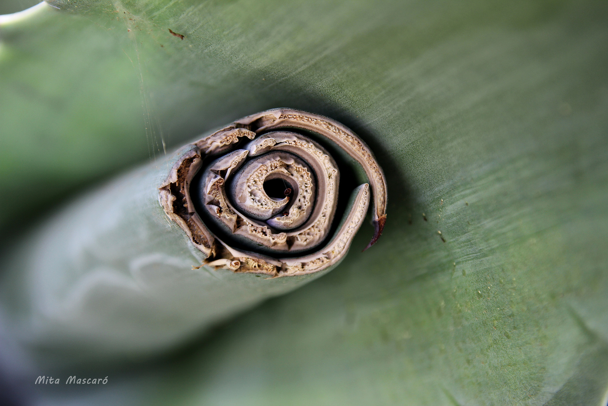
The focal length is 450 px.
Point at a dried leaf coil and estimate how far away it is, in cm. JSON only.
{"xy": [273, 194], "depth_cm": 12.7}
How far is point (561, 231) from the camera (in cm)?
9.8
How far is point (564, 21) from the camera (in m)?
0.09
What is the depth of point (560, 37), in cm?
8.7
